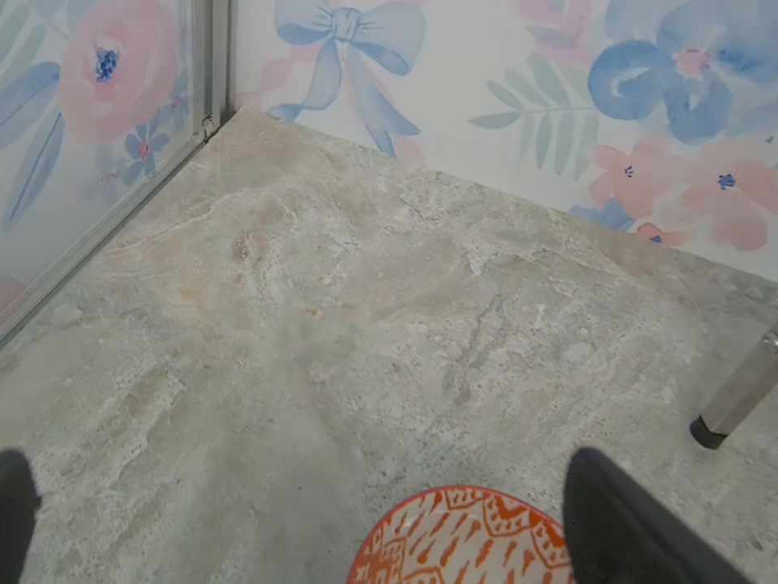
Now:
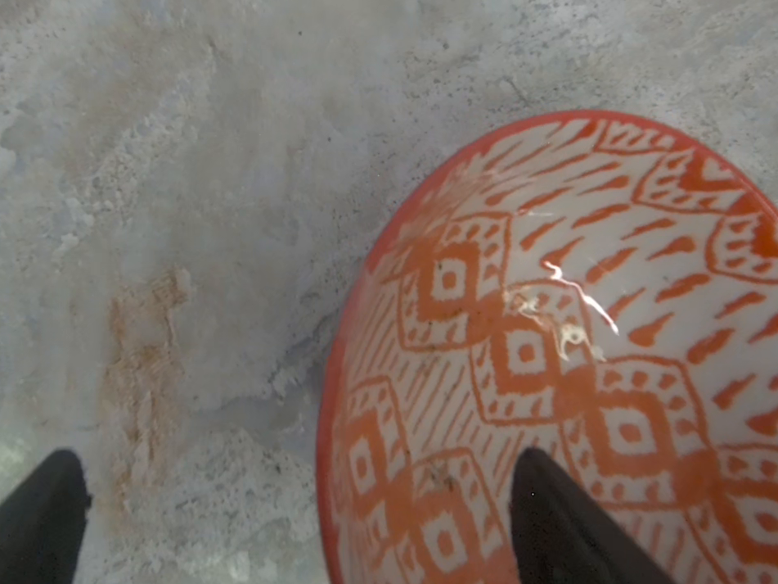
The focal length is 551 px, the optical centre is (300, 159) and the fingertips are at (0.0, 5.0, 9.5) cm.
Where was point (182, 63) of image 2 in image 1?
[238, 524]
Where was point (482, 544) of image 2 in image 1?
out of view
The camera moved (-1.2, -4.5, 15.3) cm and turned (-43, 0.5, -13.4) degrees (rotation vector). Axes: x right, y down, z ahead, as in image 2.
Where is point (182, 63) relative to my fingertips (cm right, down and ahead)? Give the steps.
In image 1: (238, 524)
Lens distortion: small, but non-square pixels can throw off triangulation
Estimated depth: about 14.8 cm
Right of the camera: about -3.2 cm
Down from the camera: about -2.4 cm
Offset = (right, down, depth) - fingertips = (-3.2, -2.4, 14.8) - (0.0, 5.0, 9.5) = (-3.2, -7.4, 5.3) cm
Would closing now pinch that exact spot? no
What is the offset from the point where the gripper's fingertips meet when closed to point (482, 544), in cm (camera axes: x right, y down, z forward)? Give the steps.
In image 1: out of view, so can't triangulate
Estimated depth: about 13.6 cm
Right of the camera: about 4.5 cm
Down from the camera: about 8.9 cm
Offset = (right, down, depth) - fingertips = (4.5, 8.9, 13.6) - (0.0, 5.0, 9.5) = (4.5, 3.9, 4.1) cm
Would closing now pinch that exact spot? no
